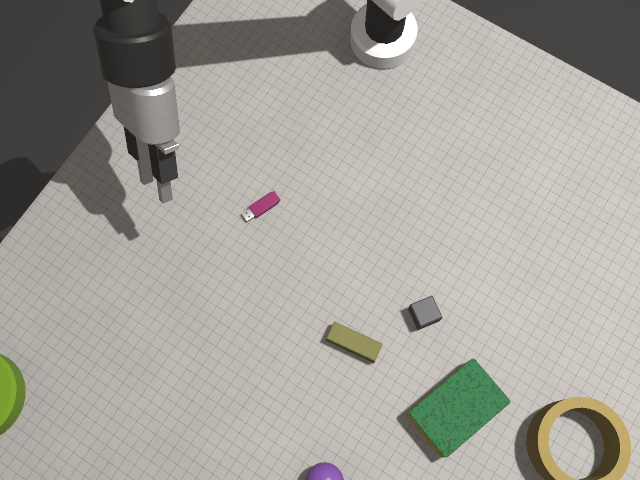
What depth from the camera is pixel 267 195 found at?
922mm

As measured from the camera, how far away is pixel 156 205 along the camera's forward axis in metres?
0.928

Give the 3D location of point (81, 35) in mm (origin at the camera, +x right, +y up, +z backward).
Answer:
(-593, 508, -1858)

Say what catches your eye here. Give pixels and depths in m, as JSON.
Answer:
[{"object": "block", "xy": [354, 342], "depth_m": 0.859}]

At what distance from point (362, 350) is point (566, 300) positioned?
0.254m

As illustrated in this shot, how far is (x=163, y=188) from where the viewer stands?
782mm

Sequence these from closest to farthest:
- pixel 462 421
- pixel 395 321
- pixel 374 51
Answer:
pixel 462 421, pixel 395 321, pixel 374 51

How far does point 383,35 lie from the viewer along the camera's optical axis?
3.057 ft

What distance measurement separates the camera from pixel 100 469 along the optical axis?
84.1 centimetres

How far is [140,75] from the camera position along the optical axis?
2.239ft

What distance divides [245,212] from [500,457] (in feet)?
1.355

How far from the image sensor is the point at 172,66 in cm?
70.5

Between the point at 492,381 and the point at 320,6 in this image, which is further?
the point at 320,6

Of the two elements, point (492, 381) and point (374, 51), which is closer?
point (492, 381)

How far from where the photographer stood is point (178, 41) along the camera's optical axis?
0.992m

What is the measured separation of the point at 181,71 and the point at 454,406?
545 mm

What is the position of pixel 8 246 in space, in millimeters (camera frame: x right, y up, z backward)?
(-381, -8, -915)

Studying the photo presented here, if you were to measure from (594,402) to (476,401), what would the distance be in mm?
126
